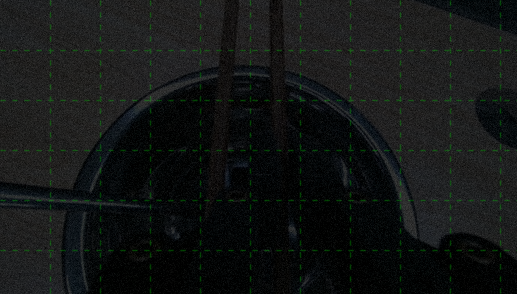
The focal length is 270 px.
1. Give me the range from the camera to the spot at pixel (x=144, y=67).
191 millimeters from the camera.
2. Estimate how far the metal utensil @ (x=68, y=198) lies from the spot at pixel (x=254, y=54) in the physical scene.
~150 millimeters
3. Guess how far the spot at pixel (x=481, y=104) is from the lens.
Somewhere near 201 millimeters.
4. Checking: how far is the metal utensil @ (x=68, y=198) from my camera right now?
100 millimeters from the camera.
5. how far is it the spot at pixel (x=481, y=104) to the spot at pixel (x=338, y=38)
116 millimeters
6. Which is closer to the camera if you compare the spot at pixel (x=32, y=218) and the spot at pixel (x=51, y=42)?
The spot at pixel (x=32, y=218) is in front.
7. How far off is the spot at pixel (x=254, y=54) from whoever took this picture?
It's roughly 202 millimeters from the lens.
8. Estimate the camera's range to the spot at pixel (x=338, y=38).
Depth: 211 millimeters.
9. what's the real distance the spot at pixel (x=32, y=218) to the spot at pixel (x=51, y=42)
Just about 125 millimeters.
